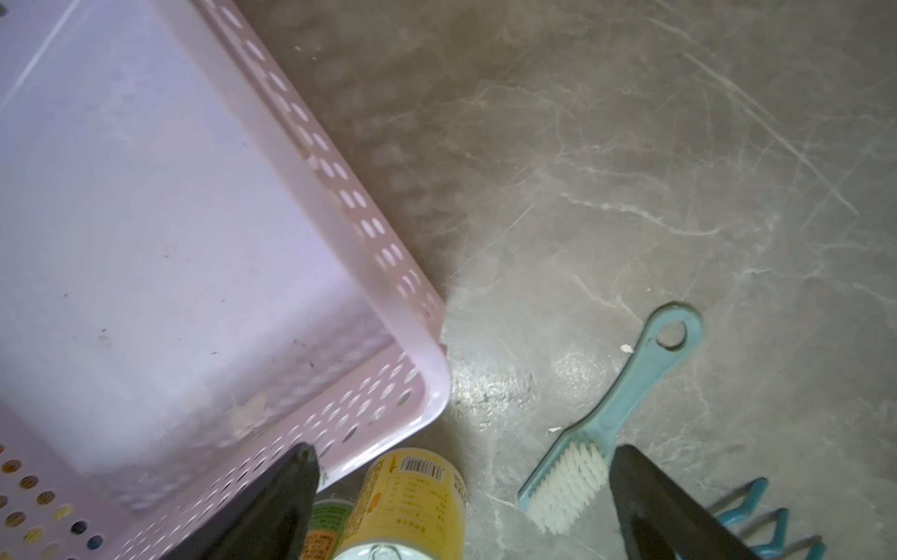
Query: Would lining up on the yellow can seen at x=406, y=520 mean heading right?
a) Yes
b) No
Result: b
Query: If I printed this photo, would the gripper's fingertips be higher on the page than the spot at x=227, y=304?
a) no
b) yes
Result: a
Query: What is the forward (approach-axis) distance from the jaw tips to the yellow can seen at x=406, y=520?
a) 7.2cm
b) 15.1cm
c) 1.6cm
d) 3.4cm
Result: d
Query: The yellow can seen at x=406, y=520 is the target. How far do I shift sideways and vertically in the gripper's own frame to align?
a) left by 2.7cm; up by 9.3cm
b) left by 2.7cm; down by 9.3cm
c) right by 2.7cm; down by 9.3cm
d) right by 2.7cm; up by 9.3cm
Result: b
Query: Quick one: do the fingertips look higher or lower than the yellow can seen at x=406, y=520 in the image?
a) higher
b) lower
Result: a
